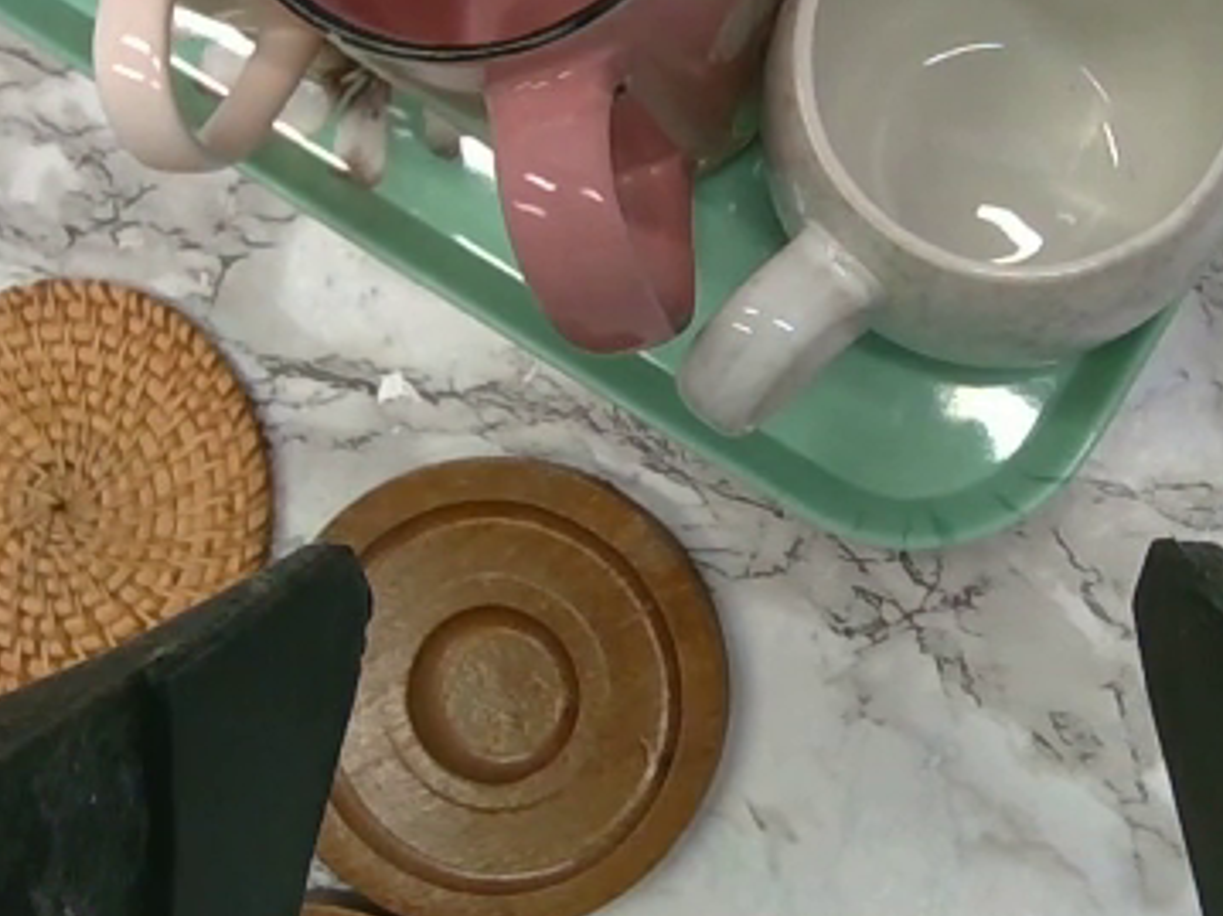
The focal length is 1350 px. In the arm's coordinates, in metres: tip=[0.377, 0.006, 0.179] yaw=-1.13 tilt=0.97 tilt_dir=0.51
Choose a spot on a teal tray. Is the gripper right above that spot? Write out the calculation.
Teal tray: pixel (907, 454)
Spot straight below the gripper: (836, 541)
Offset right in the picture ≈ 0.017 m
Offset up in the picture ≈ 0.020 m
Picture right, in the arm's axes = (cos(yaw), sin(yaw)) = (cos(-1.13), sin(-1.13)) = (0.427, -0.904)
Picture up, in the arm's axes = (-sin(yaw), cos(yaw)) = (0.904, 0.427)
Move = offset right × picture right + offset up × picture up = 0.017 × (0.427, -0.904) + 0.020 × (0.904, 0.427) = (0.025, -0.007) m
Target = tip + move = (0.377, 0.006) + (0.025, -0.007) = (0.402, -0.001) m
Distance to move = √(0.025² + (-0.007)²) = 0.026 m
Lined up (within 0.02 m)? 0.026 ≥ 0.02, so no
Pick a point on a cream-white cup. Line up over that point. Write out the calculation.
Cream-white cup: pixel (1020, 45)
Spot straight below the gripper: (836, 541)
Offset right in the picture ≈ 0.043 m
Offset up in the picture ≈ 0.109 m
Picture right, in the arm's axes = (cos(yaw), sin(yaw)) = (cos(-1.13), sin(-1.13)) = (0.427, -0.904)
Picture up, in the arm's axes = (-sin(yaw), cos(yaw)) = (0.904, 0.427)
Move = offset right × picture right + offset up × picture up = 0.043 × (0.427, -0.904) + 0.109 × (0.904, 0.427) = (0.117, 0.008) m
Target = tip + move = (0.377, 0.006) + (0.117, 0.008) = (0.494, 0.014) m
Distance to move = √(0.117² + 0.008²) = 0.117 m
Already lined up (within 0.02 m)? 0.117 ≥ 0.02, so no
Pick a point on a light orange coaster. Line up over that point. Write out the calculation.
Light orange coaster: pixel (66, 481)
Spot straight below the gripper: (836, 541)
Offset right in the picture ≈ -0.188 m
Offset up in the picture ≈ 0.014 m
Picture right, in the arm's axes = (cos(yaw), sin(yaw)) = (cos(-1.13), sin(-1.13)) = (0.427, -0.904)
Picture up, in the arm's axes = (-sin(yaw), cos(yaw)) = (0.904, 0.427)
Move = offset right × picture right + offset up × picture up = -0.188 × (0.427, -0.904) + 0.014 × (0.904, 0.427) = (-0.068, 0.176) m
Target = tip + move = (0.377, 0.006) + (-0.068, 0.176) = (0.309, 0.182) m
Distance to move = √((-0.068)² + 0.176²) = 0.189 m
Already lined up (within 0.02 m)? 0.189 ≥ 0.02, so no
